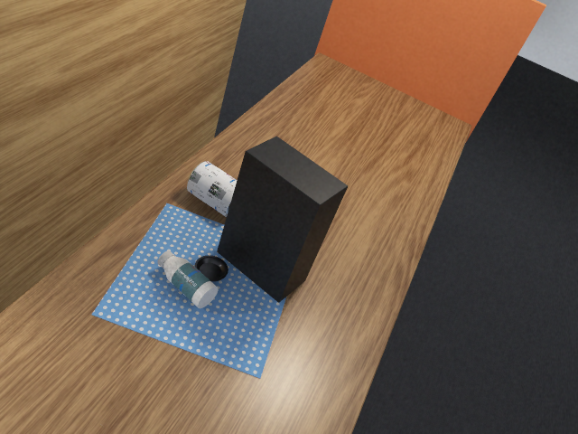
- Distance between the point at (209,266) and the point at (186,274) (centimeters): 8.8 cm
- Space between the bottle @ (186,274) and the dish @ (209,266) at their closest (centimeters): 0.8 cm
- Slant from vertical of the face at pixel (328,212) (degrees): 0 deg
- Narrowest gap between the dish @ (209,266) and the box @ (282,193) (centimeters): 1.6 cm
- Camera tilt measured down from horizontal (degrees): 39 deg
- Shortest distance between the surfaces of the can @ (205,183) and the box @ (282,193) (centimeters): 4.2 cm
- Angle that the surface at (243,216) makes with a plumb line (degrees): 0 deg
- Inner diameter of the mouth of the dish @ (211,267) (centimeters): 5.4 cm
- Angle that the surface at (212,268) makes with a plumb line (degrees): 89 deg
